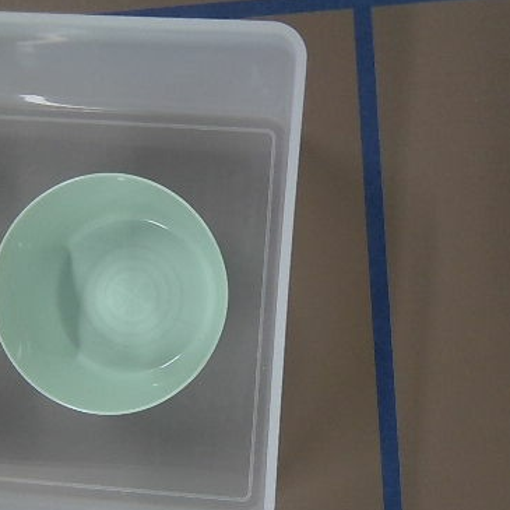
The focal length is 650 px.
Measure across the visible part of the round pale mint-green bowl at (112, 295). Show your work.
Physical span ~ 12.2 cm
Edge pixels: (24, 379), (194, 209)
Apparent span = sqrt((194 - 24)**2 + (379 - 209)**2) = 240 px
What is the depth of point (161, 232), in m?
0.365
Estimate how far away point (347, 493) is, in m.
0.362
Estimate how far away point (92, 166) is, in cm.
37.0
